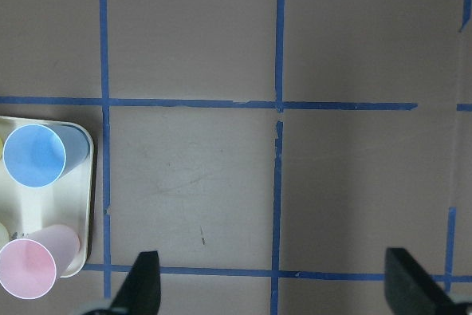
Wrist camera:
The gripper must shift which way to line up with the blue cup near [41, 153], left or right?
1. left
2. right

1.

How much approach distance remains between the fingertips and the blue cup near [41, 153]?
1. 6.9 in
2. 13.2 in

2.

